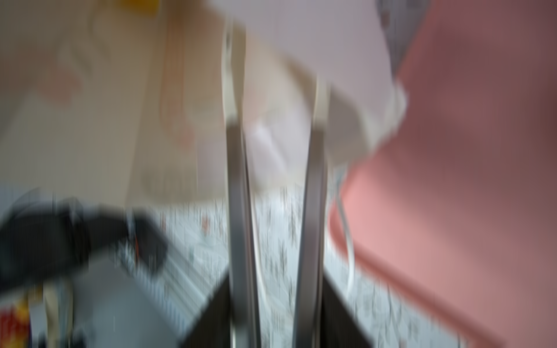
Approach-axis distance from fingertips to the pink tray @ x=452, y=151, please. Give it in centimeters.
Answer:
6.6cm
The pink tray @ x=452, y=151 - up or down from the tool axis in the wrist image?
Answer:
Up
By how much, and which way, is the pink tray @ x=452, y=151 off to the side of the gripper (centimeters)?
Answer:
Right 12.7cm
